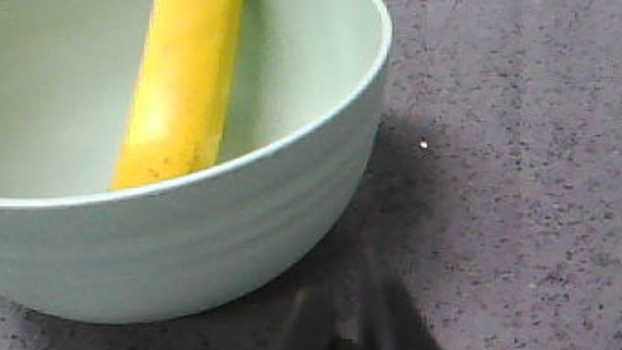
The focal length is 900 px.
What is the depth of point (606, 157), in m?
0.42
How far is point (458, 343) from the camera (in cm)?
33.0
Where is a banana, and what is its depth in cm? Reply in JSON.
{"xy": [174, 130], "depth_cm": 36.9}
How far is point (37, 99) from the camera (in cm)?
41.4
